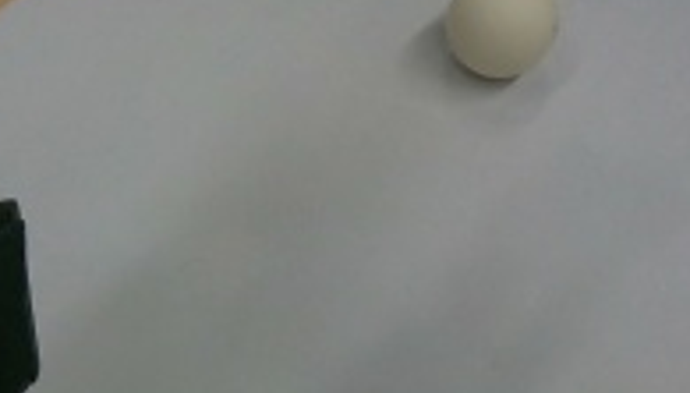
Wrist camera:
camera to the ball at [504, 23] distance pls I'd say 269 mm.
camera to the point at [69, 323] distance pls I'd say 248 mm.
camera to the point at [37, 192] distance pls I'd say 273 mm.
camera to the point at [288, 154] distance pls I'd say 281 mm.
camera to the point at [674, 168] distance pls I'd say 278 mm.
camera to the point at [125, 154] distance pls I'd say 281 mm.
